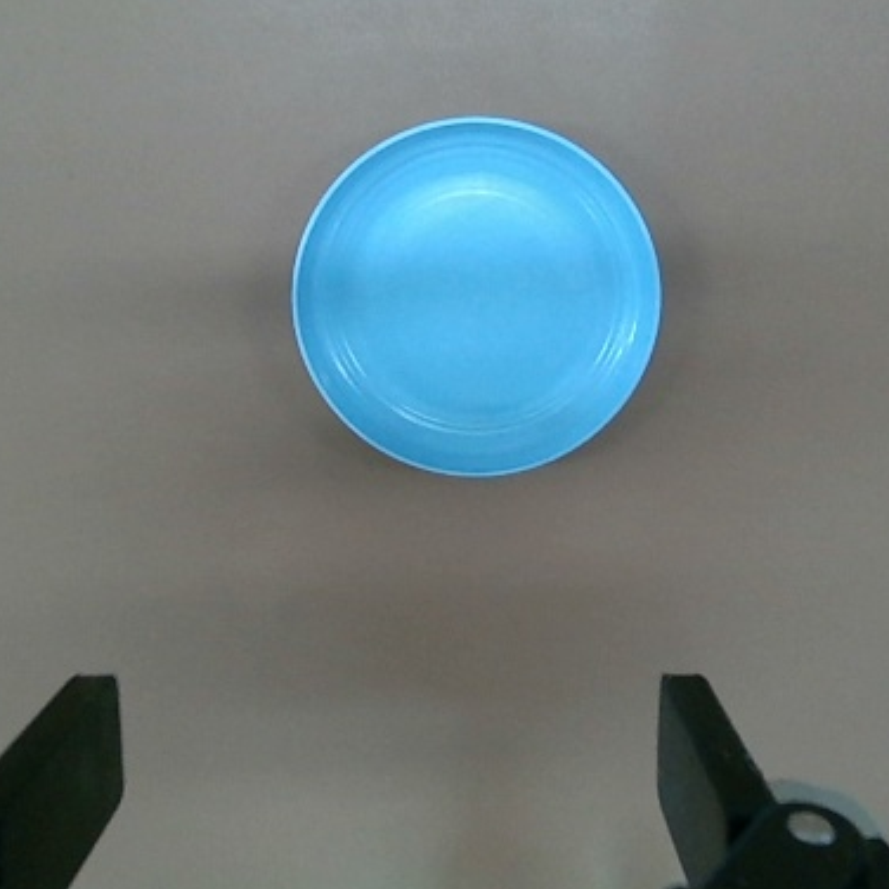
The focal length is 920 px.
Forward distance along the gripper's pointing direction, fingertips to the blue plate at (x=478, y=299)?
about 35.1cm
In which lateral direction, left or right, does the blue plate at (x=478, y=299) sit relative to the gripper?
right
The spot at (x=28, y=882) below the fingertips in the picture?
yes
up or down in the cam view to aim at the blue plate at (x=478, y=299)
up
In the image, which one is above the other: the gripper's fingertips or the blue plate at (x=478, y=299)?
the blue plate at (x=478, y=299)
